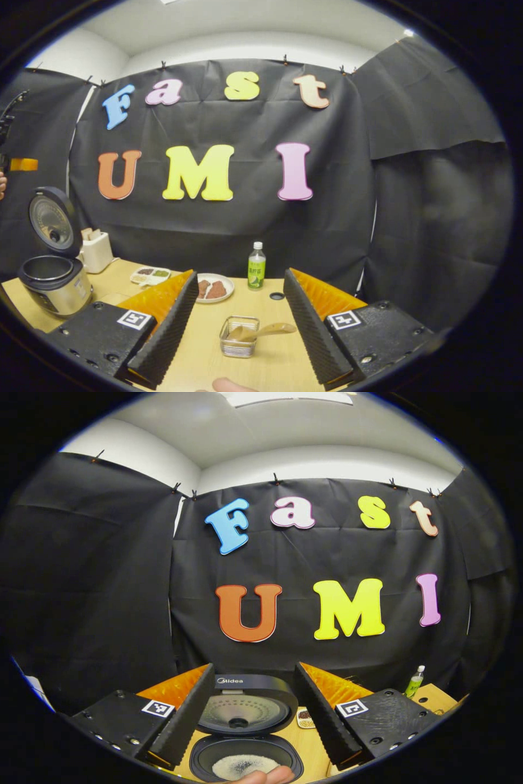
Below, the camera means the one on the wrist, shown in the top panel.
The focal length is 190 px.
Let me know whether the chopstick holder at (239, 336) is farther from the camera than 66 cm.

no

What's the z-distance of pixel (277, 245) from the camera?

85.4 cm

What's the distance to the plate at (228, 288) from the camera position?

58.9 cm

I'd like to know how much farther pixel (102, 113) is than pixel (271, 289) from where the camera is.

11.2 cm

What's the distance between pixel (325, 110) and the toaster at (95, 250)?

137.1 cm

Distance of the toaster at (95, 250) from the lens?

49.4 cm

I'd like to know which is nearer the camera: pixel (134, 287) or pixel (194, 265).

pixel (134, 287)

